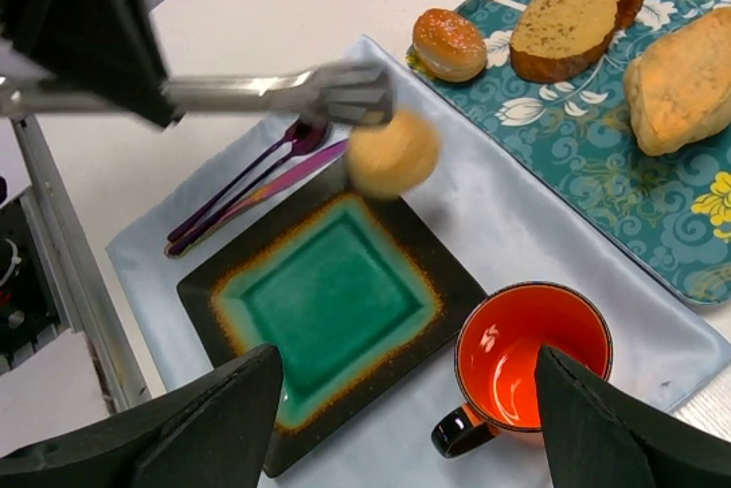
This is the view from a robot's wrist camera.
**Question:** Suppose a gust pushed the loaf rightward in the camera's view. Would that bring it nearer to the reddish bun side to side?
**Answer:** no

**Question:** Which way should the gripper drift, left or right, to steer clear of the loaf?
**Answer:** left

